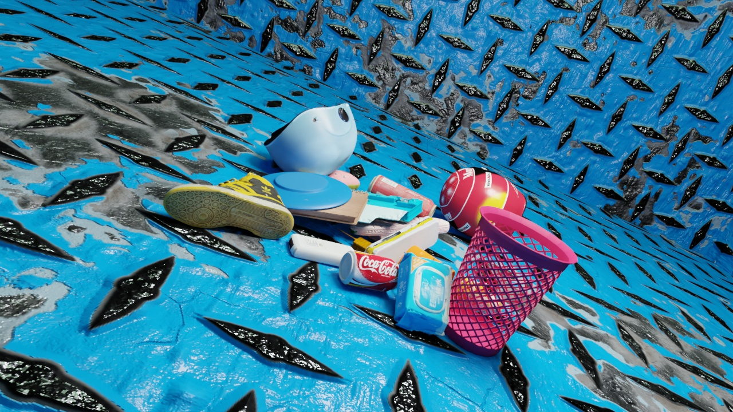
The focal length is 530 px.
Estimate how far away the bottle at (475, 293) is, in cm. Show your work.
Edges: (450, 304), (502, 304)
Actual size across the view ~ 10.7 cm
Size in pixels = 502 - 450 = 52 px
Depth = focal length * actual size / size in pixels = 530 * 10.7 / 52 = 109.1 cm
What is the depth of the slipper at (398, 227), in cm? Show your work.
Edges: (352, 232), (449, 224)
Actual size across the view ~ 22.1 cm
Size in pixels = sqrt((449 - 352)**2 + (232 - 224)**2) = 97 px
Depth = focal length * actual size / size in pixels = 530 * 22.1 / 97 = 120.8 cm
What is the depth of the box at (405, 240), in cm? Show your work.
Edges: (365, 252), (436, 218)
Actual size across the view ~ 16.2 cm
Size in pixels = sqrt((436 - 365)**2 + (252 - 218)**2) = 79 px
Depth = focal length * actual size / size in pixels = 530 * 16.2 / 79 = 108.7 cm
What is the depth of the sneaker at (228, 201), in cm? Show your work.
Edges: (164, 196), (293, 218)
Actual size across the view ~ 24.2 cm
Size in pixels = sqrt((293 - 164)**2 + (218 - 196)**2) = 131 px
Depth = focal length * actual size / size in pixels = 530 * 24.2 / 131 = 97.9 cm
